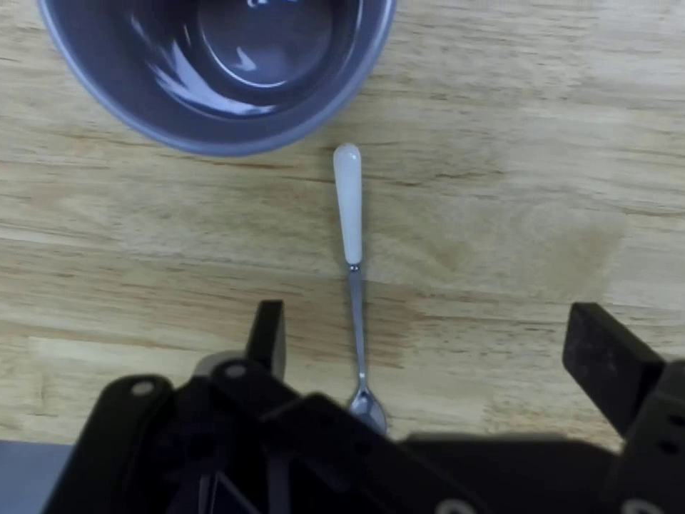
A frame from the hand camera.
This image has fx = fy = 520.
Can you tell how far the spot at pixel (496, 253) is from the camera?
roughly 279mm
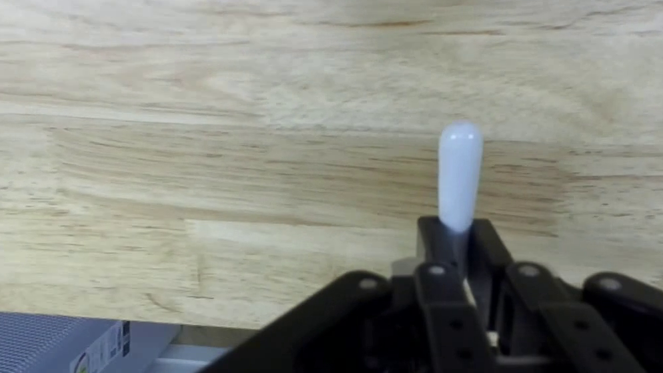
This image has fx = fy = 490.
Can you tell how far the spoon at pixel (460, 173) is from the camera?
roughly 153mm
